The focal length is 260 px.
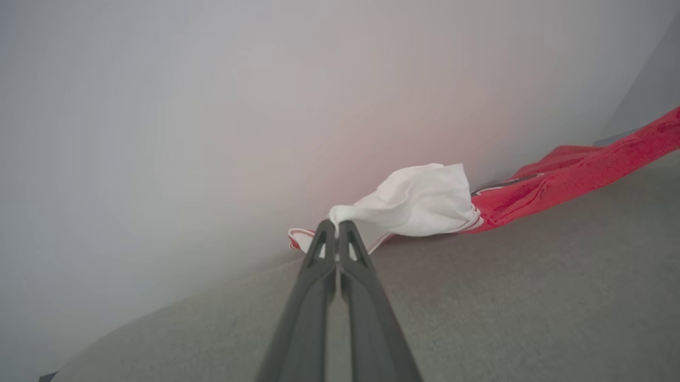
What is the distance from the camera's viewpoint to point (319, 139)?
0.350m

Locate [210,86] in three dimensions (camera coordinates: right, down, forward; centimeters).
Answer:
(-13.9, -10.3, 26.9)

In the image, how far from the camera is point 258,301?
0.770 feet

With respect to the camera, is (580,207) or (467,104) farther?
(467,104)

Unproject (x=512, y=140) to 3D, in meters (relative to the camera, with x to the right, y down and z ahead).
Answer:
(0.323, -0.081, 0.476)

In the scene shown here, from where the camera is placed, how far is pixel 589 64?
1.348ft

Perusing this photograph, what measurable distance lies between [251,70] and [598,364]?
0.380 m

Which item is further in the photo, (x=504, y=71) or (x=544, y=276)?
(x=504, y=71)

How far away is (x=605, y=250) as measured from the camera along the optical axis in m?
0.216

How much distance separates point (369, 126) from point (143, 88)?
265mm

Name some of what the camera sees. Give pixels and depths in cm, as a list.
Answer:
- plain pale wall [212,106]: 28.2 cm

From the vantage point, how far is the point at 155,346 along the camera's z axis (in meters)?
0.219

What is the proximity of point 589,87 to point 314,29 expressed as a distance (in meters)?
0.520

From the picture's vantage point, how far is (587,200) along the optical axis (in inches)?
10.33

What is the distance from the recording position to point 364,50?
29.2 cm

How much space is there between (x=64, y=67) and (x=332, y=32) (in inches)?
10.19

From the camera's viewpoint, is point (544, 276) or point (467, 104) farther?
point (467, 104)

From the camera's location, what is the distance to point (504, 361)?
0.562 feet
